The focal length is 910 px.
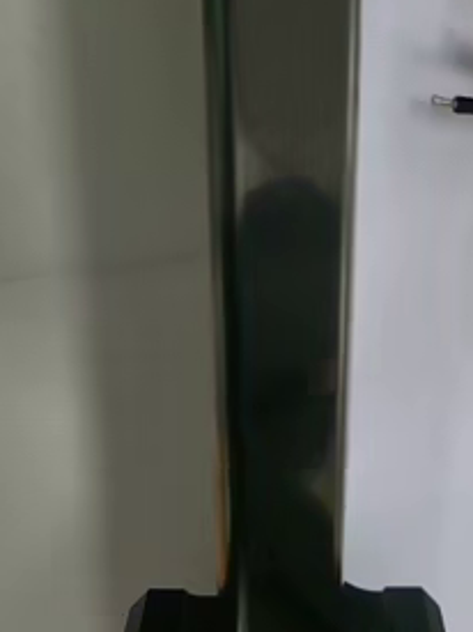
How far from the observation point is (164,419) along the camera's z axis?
14.1cm

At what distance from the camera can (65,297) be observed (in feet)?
0.414

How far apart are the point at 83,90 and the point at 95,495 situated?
0.064 meters

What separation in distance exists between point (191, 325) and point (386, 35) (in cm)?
4.9

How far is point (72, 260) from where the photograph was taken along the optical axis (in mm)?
123

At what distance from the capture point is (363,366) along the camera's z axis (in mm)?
145

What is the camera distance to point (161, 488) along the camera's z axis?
0.147m

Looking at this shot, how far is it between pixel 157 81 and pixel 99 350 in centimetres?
4.0

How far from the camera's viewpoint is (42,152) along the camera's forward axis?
115 millimetres

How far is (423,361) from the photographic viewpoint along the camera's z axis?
148mm

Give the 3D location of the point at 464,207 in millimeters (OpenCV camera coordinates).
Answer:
(35, -16, 135)

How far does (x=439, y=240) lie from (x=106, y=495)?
2.52 inches

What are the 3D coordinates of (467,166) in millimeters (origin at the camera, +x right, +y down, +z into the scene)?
(34, -22, 131)

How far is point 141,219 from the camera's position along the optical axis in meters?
0.123

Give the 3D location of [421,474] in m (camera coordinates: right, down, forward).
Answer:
(0.032, 0.027, 0.160)

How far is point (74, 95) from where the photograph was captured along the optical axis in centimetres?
11.2
